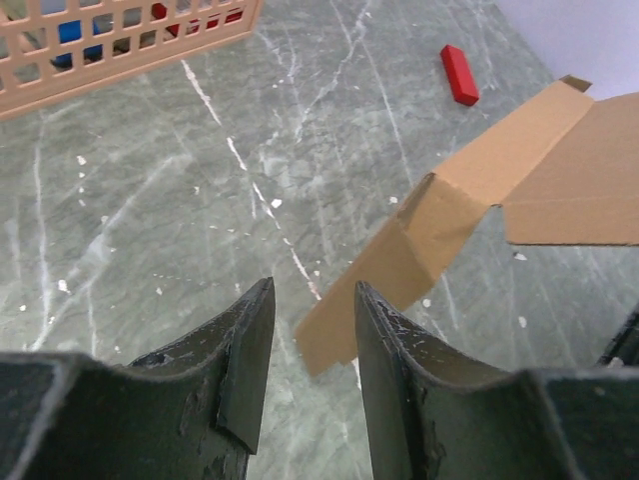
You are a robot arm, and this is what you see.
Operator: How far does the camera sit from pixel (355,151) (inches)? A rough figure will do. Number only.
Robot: 14
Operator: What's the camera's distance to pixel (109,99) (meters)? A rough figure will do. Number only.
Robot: 0.27
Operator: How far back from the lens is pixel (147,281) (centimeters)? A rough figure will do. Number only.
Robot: 23
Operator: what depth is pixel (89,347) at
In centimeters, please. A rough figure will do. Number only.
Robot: 20
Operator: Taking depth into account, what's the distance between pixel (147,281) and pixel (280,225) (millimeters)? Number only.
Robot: 98
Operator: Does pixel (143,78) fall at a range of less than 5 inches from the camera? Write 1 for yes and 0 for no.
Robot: 0
